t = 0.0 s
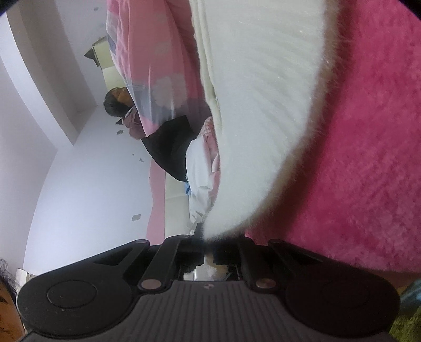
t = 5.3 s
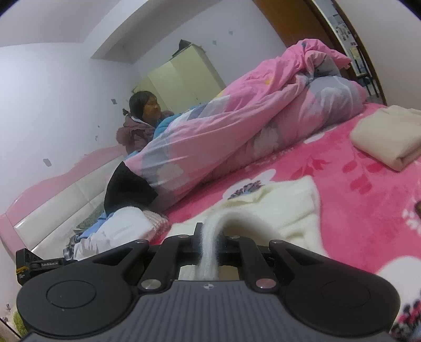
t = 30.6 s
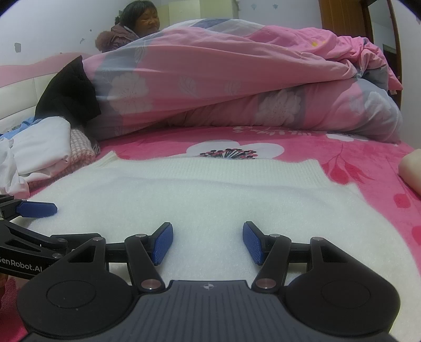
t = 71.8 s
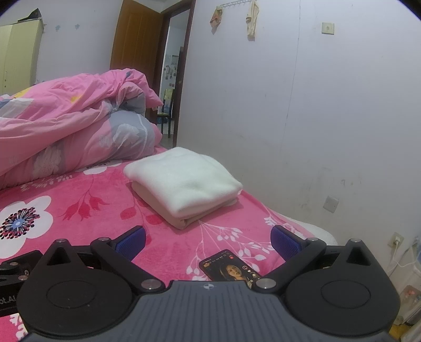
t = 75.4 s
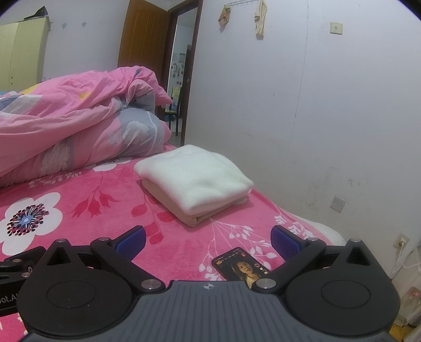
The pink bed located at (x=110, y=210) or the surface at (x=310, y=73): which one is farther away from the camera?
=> The surface at (x=310, y=73)
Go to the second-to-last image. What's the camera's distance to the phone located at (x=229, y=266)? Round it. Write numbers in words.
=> Thirty-one centimetres
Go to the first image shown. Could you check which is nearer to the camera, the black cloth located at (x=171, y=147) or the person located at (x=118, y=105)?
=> The black cloth
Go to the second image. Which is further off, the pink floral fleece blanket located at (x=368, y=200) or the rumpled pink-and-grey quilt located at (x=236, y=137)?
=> The rumpled pink-and-grey quilt
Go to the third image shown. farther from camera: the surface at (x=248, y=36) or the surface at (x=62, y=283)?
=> The surface at (x=248, y=36)
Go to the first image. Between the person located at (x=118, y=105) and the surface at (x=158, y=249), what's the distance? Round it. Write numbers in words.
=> One hundred twenty-four centimetres
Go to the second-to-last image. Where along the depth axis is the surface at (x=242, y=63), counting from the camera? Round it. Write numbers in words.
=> One hundred twenty-seven centimetres
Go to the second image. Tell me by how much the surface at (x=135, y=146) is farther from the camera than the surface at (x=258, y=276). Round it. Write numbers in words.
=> One hundred eleven centimetres
